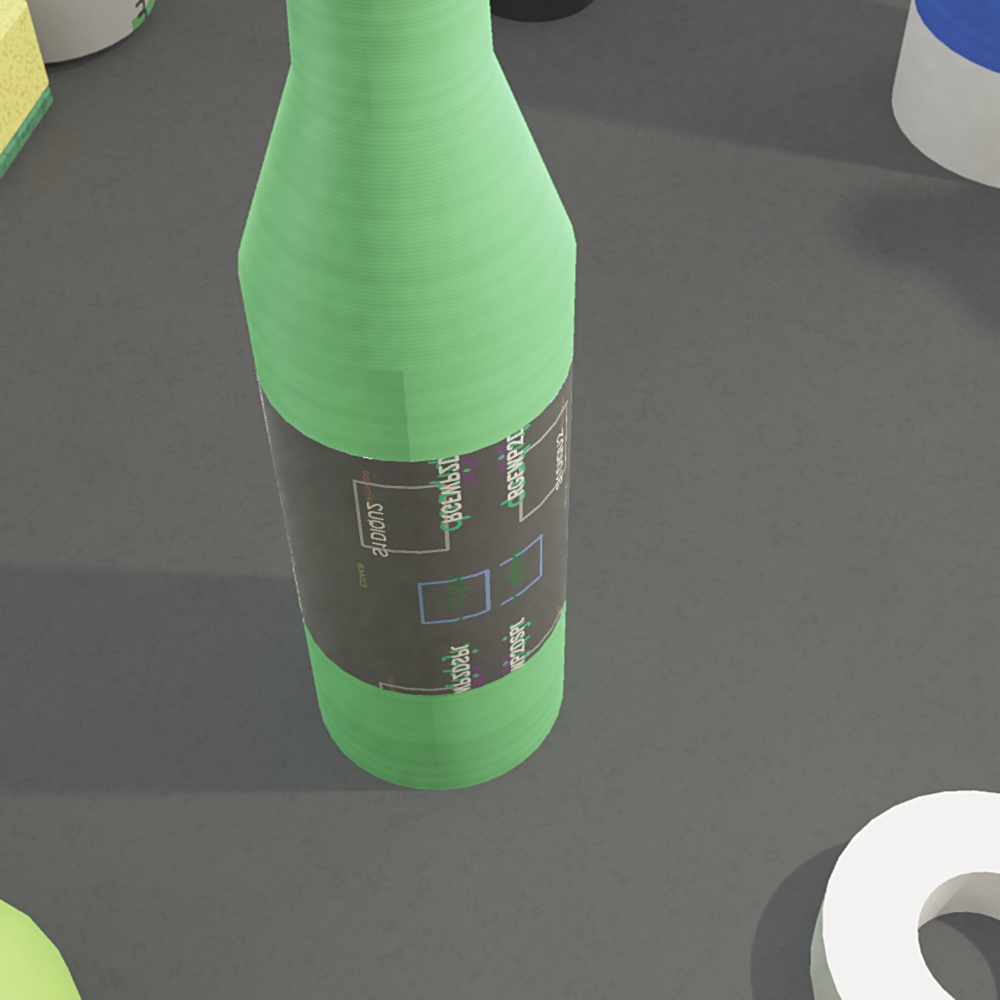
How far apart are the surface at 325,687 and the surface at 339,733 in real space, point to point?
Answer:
1.6 centimetres
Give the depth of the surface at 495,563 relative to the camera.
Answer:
30.7 centimetres
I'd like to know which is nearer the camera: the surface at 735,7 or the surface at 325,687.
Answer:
the surface at 325,687
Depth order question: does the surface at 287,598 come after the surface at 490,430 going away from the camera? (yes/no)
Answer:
yes
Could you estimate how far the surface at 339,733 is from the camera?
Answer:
36.7 centimetres
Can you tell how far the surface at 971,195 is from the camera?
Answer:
50.2 centimetres
